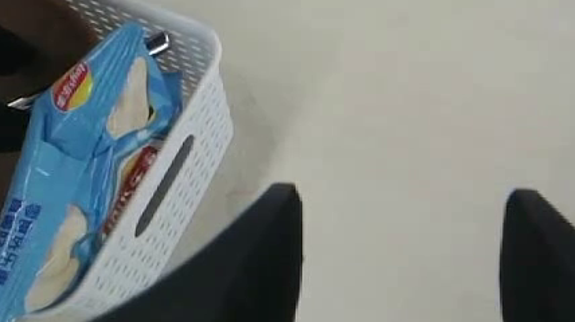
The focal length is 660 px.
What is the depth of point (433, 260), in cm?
36.4
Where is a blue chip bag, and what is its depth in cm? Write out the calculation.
Pixel: (83, 164)
Edges: (20, 159), (117, 217)
Span in pixels = √((117 - 20)² + (217 - 159)²) = 113 px
Physical span ≈ 4.7 cm
Distance from the camera = focal length · physical span / span in pixels = 660 · 4.7 / 113 = 27.5 cm
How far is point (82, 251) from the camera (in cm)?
26.5
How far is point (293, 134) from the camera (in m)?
0.401
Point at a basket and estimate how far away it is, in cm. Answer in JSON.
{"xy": [132, 260], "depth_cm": 30.6}
